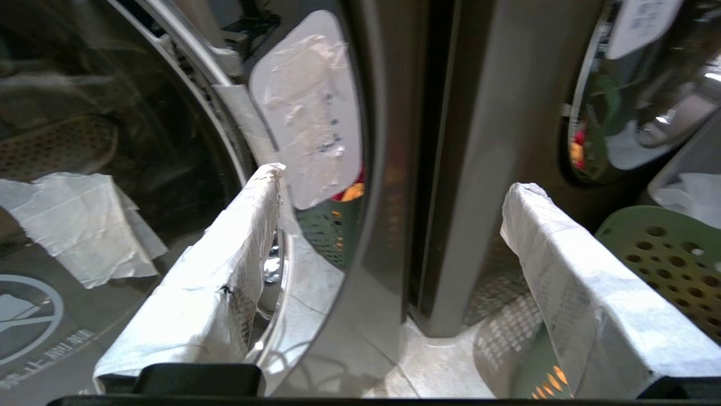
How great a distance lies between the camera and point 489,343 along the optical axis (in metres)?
0.656

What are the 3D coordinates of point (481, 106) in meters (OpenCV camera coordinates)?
(0.091, -0.074, 0.277)

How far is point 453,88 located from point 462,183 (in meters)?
0.104

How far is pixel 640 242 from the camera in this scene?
0.482 meters

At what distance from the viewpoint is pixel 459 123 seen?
288mm

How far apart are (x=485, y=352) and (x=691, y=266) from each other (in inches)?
12.95

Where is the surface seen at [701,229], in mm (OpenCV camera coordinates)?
(401, 29, 429)

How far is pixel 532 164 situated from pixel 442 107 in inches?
5.43

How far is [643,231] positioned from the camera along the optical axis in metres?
0.472

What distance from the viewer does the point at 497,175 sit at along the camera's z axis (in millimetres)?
354

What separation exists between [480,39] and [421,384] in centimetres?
56.8

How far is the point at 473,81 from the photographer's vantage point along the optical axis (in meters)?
0.259

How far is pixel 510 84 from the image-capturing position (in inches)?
10.56

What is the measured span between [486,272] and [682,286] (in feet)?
0.804

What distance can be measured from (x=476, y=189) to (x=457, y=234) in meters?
0.067

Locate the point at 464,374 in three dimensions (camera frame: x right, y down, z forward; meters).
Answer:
(0.179, 0.291, 0.629)

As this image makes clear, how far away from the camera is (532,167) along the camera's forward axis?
36.1cm

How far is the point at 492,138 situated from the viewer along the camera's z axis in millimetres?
309
